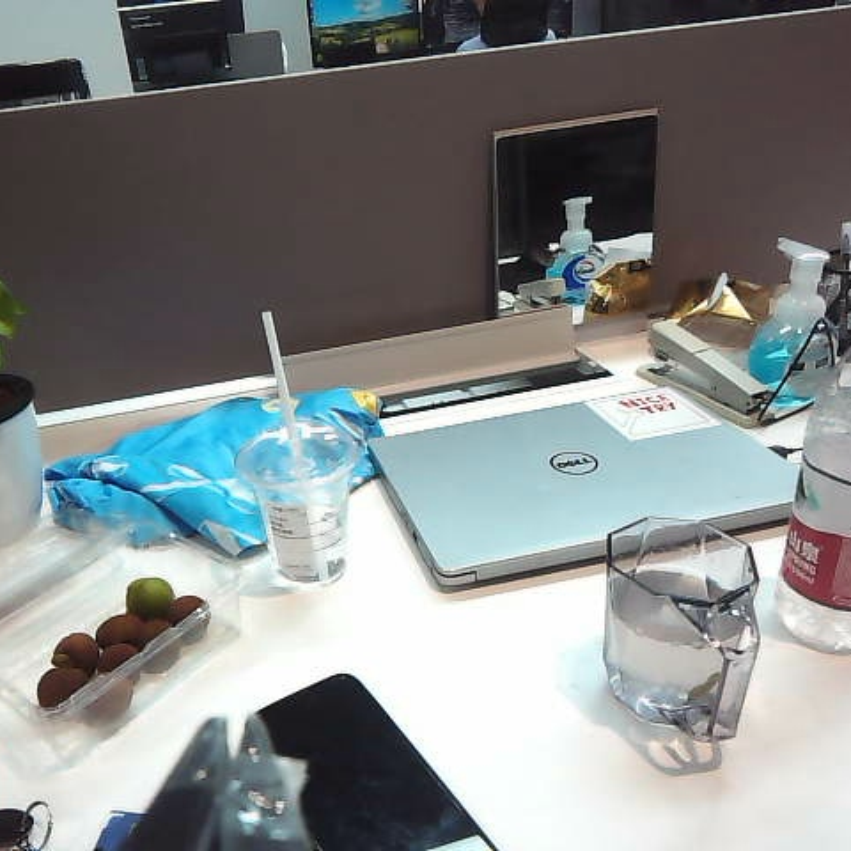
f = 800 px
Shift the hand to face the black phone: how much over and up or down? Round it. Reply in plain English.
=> Aligning the claw with the black phone in the tool frame takes 0.04 m right and 0.32 m down.
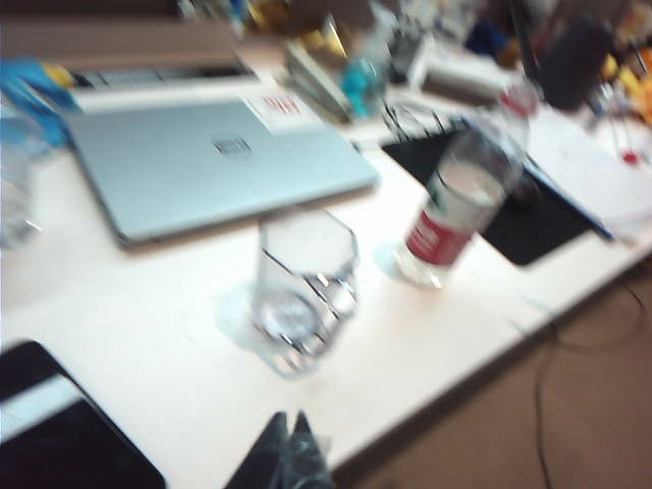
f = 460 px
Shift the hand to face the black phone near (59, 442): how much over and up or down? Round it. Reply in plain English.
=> Aligning the claw with the black phone near (59, 442) in the tool frame takes 0.17 m left and 0.18 m down.
